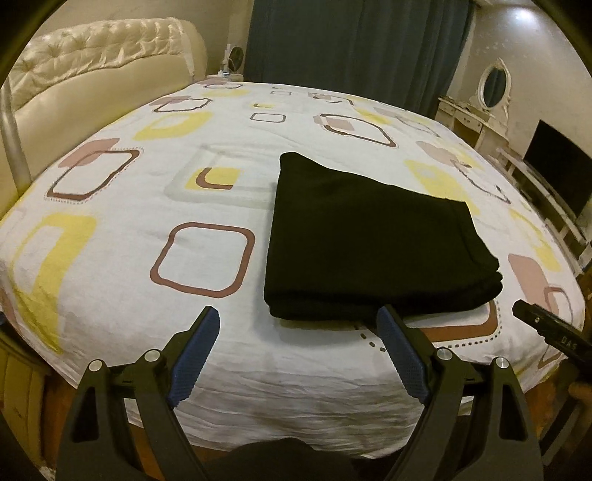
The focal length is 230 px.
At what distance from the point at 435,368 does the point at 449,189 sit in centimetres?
51.1

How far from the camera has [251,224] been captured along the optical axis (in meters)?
0.270

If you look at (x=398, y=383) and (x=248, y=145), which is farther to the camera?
(x=248, y=145)

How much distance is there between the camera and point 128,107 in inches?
25.47

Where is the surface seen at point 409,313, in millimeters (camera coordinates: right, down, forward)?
(108, 66, 193)

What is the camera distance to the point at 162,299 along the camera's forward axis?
18.5cm

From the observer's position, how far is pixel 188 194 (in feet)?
0.984

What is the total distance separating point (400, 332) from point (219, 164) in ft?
1.259

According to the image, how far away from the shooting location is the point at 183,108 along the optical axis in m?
0.643

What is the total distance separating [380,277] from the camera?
18.2cm

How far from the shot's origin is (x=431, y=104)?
2097 mm

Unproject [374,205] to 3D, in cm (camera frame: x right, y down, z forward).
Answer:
(8.3, -4.4, 23.5)

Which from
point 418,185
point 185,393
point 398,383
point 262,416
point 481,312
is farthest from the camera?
point 418,185

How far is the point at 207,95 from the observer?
2.664 ft

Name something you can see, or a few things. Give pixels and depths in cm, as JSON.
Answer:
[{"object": "black pants", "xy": [370, 241], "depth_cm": 20.5}]

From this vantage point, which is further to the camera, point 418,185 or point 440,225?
point 418,185

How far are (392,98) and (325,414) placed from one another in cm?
299.8

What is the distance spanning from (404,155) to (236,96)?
28.95 inches
